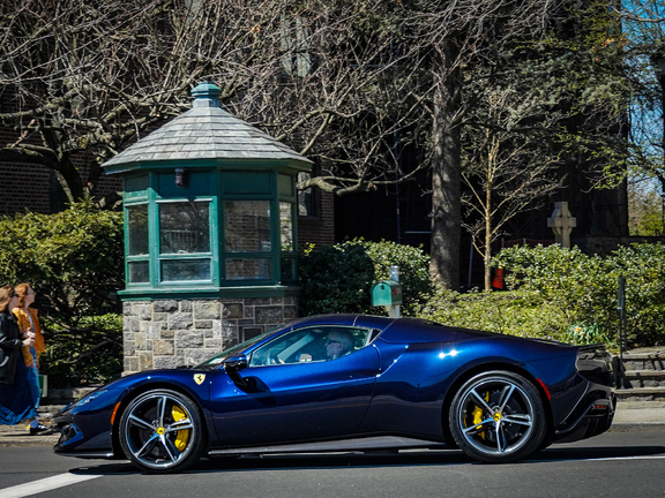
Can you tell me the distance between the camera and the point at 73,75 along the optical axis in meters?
14.8

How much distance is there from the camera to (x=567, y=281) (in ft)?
45.7

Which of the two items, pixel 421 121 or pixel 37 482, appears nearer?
pixel 37 482

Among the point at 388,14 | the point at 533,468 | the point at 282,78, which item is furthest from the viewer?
the point at 282,78

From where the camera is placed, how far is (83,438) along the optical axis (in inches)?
309

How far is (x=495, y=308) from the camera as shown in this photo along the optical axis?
1461 centimetres

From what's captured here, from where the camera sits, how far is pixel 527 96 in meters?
22.3

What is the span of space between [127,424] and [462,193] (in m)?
26.5

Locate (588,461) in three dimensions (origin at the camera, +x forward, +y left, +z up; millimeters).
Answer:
(7731, -1978, -1648)

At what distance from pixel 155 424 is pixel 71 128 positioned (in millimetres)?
9502

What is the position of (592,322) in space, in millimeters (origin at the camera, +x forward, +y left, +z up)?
(13981, -3642, -1026)

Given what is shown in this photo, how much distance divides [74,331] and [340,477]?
7.48m

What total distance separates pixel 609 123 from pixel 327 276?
45.9 ft

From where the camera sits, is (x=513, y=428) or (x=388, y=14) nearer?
(x=513, y=428)

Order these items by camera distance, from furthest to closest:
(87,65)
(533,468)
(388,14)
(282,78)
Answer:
1. (282,78)
2. (388,14)
3. (87,65)
4. (533,468)

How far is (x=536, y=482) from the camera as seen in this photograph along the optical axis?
21.9ft

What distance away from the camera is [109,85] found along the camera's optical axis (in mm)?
14806

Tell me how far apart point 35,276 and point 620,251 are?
27.3ft

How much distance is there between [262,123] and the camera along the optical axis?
1616cm

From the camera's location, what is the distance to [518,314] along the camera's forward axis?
14.4m

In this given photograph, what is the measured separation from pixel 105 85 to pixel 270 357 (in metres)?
8.75

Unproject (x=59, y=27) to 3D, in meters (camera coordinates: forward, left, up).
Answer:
(15.13, 4.16, 3.39)

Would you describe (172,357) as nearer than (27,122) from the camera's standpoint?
Yes
